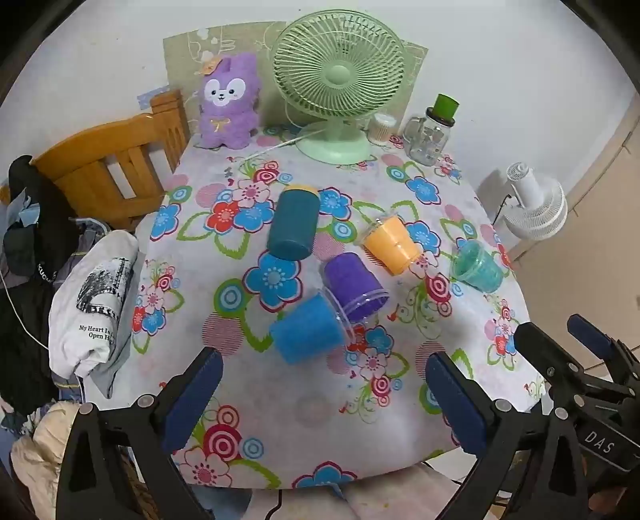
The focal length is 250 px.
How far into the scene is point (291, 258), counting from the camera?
350 millimetres
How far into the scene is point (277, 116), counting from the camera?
512 millimetres
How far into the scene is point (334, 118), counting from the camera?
380 millimetres
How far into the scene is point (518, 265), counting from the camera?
1162 millimetres
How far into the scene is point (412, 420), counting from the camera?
274 millimetres
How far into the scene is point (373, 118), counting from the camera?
496 millimetres
